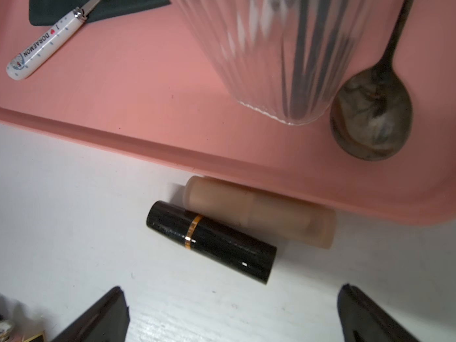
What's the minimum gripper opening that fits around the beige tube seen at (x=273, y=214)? 2.0 cm
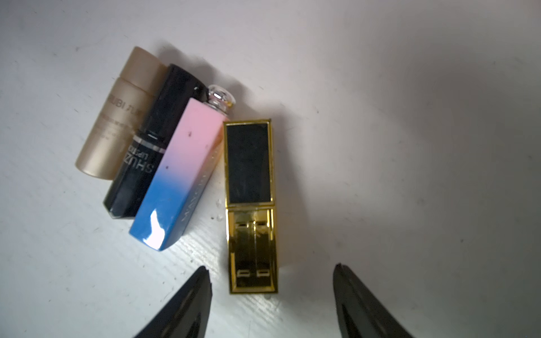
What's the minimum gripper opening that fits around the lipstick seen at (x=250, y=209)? 2.2 cm
